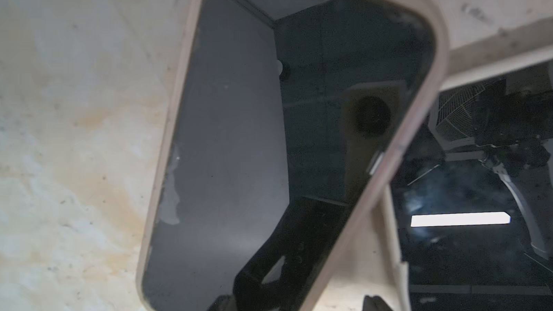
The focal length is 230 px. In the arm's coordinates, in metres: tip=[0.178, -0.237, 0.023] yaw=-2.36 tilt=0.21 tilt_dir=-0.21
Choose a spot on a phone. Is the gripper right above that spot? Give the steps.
Phone: at (239, 241)
Spot straight below the gripper: (292, 294)
Error right in the image ≈ -0.023 m
Error up in the image ≈ 0.019 m
Image right, in the arm's axes = (cos(yaw), sin(yaw)) = (cos(-2.36), sin(-2.36)) = (-0.710, -0.704)
Image up, in the arm's axes = (-sin(yaw), cos(yaw)) = (0.704, -0.710)
Move = error right · image right + error up · image up = -0.023 · (-0.710, -0.704) + 0.019 · (0.704, -0.710) = (0.030, 0.003) m
New position = tip + move = (0.178, -0.237) + (0.030, 0.003) = (0.208, -0.234) m
Length of the move = √(0.030² + 0.003²) = 0.030 m
Lined up (within 0.02 m)? 0.030 ≥ 0.02, so no
